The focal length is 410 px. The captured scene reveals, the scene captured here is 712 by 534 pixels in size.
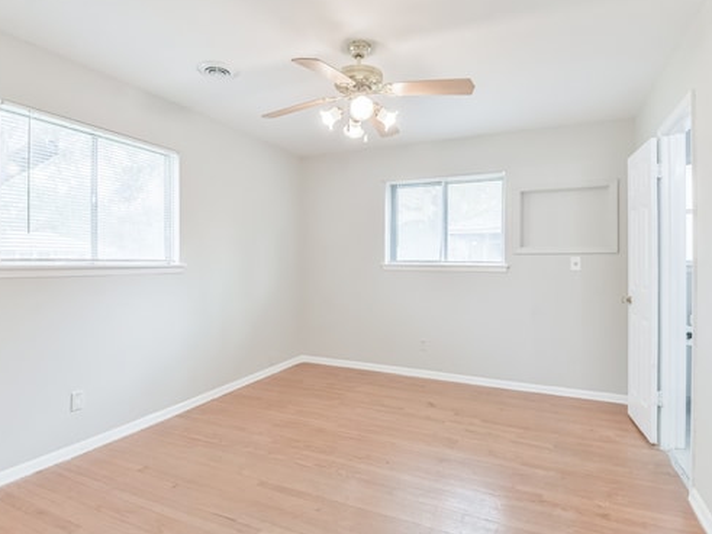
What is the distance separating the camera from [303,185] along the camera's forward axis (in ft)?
16.4

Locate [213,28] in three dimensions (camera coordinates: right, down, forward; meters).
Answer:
(-0.77, -1.28, 2.20)

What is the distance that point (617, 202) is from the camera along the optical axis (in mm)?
3625

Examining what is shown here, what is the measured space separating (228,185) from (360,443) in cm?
255

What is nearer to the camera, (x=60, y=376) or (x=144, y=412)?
(x=60, y=376)

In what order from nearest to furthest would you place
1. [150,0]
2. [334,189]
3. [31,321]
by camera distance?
[150,0] → [31,321] → [334,189]

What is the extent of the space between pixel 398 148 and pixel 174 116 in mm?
2261

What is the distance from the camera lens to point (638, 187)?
9.80 ft

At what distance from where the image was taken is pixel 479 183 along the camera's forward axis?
4.25m

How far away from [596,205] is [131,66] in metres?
3.86

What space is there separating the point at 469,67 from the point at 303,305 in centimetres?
325

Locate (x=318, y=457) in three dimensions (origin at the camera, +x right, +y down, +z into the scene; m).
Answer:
(-0.24, 1.20, 2.60)

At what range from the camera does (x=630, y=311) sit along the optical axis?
3.26 m

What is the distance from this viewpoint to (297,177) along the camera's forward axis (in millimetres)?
4932

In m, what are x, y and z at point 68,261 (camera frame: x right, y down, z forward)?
(-1.81, -0.03, 2.58)

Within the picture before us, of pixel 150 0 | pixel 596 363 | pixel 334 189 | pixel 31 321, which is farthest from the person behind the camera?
pixel 334 189

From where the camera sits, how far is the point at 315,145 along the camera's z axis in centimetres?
451

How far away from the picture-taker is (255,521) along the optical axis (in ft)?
6.43

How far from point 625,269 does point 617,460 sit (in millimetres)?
1706

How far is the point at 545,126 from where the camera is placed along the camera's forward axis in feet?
12.6

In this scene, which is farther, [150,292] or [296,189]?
[296,189]

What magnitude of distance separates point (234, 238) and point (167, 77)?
5.09 feet
